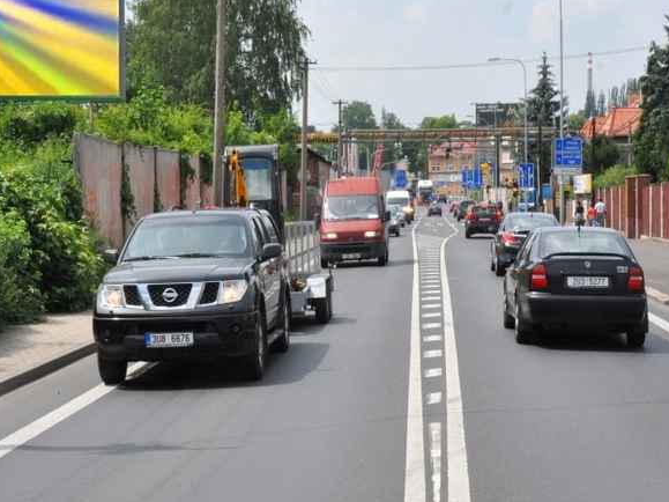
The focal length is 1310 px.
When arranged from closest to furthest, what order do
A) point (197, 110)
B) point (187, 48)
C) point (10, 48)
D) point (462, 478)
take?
1. point (462, 478)
2. point (10, 48)
3. point (197, 110)
4. point (187, 48)

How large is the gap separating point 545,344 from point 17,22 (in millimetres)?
17378

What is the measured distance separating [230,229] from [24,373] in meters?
2.68

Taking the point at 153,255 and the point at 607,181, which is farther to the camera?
the point at 607,181

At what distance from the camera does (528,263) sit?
15.9 meters

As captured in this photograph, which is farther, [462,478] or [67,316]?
[67,316]

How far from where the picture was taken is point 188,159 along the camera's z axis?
129 ft

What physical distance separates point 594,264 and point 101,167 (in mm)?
14040

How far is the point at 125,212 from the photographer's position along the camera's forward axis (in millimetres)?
28967

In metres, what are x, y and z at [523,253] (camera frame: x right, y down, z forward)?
(2.36, 0.04, 16.50)

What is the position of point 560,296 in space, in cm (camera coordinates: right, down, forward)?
(260, 52, 1524)

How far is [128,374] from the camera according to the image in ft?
44.7

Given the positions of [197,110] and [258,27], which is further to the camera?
[258,27]

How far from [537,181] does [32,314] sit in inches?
2118

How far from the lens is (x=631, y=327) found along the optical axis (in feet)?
50.4

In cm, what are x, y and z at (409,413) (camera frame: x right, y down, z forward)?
(59, 128, 1042)

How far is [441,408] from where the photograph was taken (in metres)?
10.7

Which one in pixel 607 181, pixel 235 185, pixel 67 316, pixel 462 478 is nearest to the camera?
pixel 462 478

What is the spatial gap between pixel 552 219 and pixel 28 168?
1531 cm

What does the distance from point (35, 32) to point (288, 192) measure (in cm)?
4500

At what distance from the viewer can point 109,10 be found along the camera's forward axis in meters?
29.7

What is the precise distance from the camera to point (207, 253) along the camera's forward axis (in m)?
13.5

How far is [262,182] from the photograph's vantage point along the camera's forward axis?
4460cm
